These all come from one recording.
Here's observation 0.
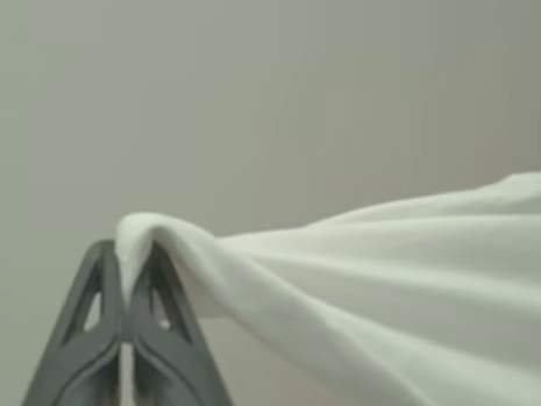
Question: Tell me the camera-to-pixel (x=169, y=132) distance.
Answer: 38.7 cm

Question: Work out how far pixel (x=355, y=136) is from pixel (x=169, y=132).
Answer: 13.7 cm

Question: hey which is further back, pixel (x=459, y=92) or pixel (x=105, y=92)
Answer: pixel (x=459, y=92)

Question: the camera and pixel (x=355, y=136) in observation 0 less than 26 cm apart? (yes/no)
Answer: no

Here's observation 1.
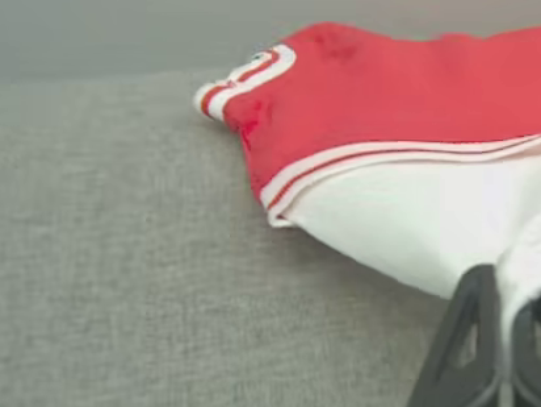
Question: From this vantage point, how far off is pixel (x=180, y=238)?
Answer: 20.3 cm

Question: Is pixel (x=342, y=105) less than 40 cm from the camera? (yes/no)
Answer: yes

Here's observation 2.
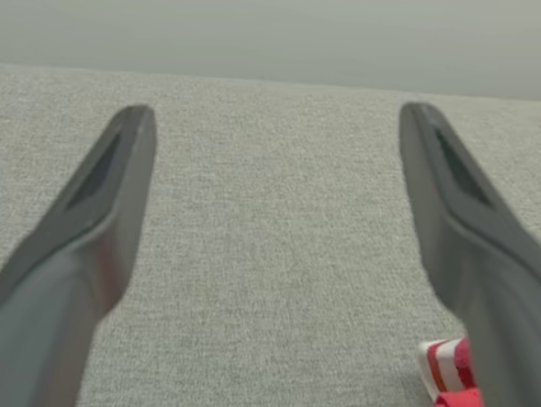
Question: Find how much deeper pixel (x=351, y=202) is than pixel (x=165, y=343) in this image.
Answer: 8.9 cm

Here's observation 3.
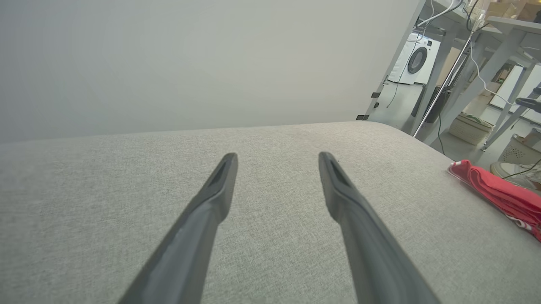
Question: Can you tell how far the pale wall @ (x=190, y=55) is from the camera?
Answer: 46.0 cm

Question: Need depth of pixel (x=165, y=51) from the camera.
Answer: 43.7 cm

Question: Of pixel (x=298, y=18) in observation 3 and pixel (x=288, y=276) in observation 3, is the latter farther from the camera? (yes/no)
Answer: no

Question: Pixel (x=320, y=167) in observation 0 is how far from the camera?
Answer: 44.2 cm

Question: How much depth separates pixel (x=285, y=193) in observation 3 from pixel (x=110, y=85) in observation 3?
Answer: 19.5 cm

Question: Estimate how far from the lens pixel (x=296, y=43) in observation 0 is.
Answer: 41.7 cm

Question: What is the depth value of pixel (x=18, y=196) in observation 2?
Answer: 31.7 cm

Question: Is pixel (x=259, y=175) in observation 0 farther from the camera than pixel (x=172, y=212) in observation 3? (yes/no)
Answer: yes

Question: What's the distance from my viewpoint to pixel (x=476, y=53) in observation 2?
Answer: 72.3 cm

